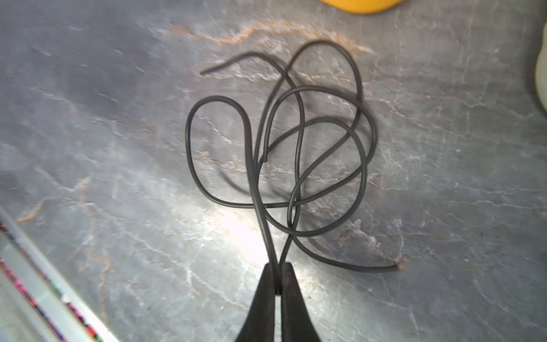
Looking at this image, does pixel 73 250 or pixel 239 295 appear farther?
pixel 73 250

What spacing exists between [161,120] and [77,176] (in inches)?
4.21

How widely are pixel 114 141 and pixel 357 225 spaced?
22.2 cm

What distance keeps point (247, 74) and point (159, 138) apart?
94mm

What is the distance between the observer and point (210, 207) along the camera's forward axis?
0.16m

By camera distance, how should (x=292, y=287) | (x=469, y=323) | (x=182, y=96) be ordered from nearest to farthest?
(x=292, y=287) < (x=469, y=323) < (x=182, y=96)

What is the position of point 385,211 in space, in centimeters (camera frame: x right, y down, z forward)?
(7.3, 3.0, 12.9)

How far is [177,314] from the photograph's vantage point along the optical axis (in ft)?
0.52

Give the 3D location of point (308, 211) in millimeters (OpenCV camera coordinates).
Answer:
(23, 32, 140)

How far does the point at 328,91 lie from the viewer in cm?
13.9

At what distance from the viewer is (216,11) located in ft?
0.53

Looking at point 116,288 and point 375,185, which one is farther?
point 116,288

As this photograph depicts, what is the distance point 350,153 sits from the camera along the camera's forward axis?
0.444 ft

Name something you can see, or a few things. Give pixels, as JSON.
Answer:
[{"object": "loose black cable", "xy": [295, 133]}]

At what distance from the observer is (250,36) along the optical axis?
155 millimetres

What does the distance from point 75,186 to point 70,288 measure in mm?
92

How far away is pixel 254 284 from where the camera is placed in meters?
0.15

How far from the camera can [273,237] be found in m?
0.14
